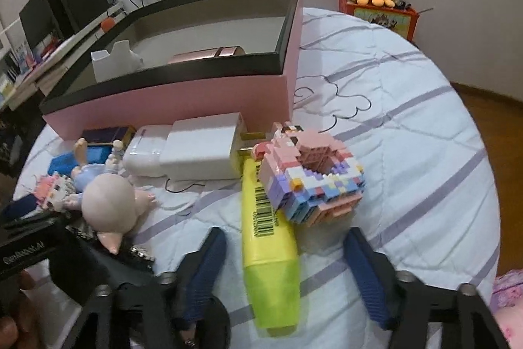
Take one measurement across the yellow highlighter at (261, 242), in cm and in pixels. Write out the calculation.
Real size ≈ 2.5 cm
Edge pixels: (242, 244), (295, 240)
Size in pixels = √((295 - 242)² + (244 - 240)²) = 53 px
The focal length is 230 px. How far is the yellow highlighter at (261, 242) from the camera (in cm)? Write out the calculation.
Distance from the camera = focal length × real size / size in pixels = 230 × 2.5 / 53 = 10.8 cm
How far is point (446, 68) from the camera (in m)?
1.10
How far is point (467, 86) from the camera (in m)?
1.15
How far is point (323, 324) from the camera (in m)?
0.09
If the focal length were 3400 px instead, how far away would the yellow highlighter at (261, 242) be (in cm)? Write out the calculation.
Distance from the camera = focal length × real size / size in pixels = 3400 × 2.5 / 53 = 160.4 cm
